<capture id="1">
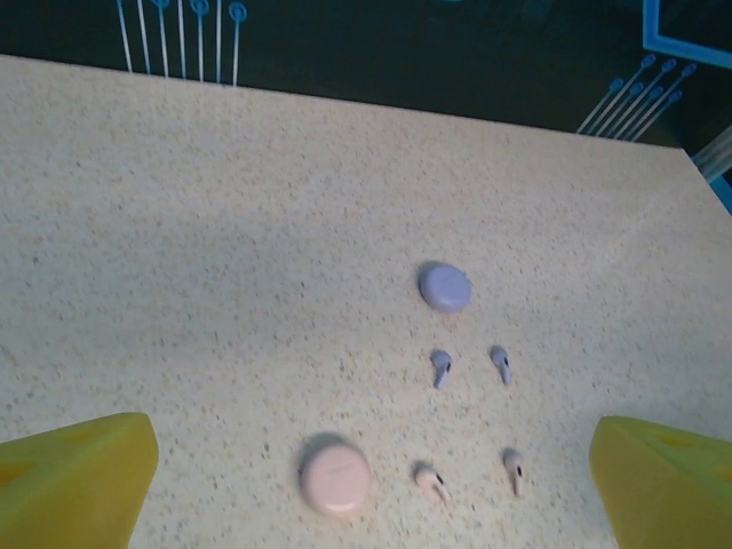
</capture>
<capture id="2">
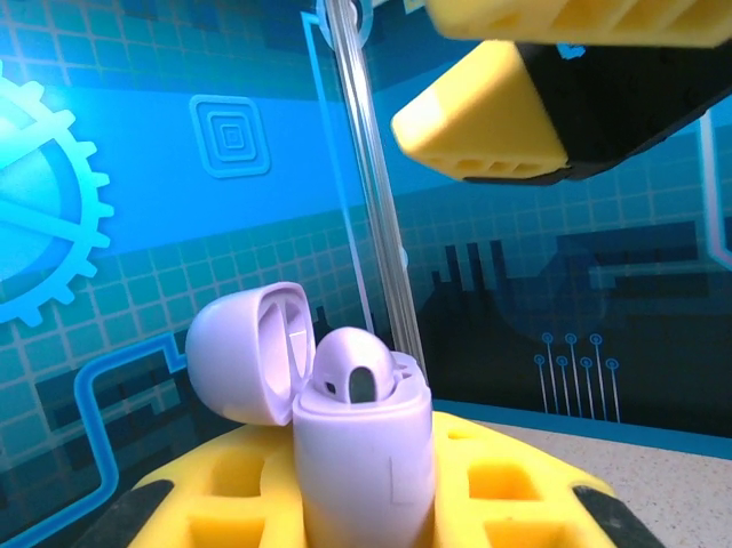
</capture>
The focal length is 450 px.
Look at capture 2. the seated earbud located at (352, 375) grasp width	12 mm.
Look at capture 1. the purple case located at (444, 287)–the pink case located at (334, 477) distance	196 mm.
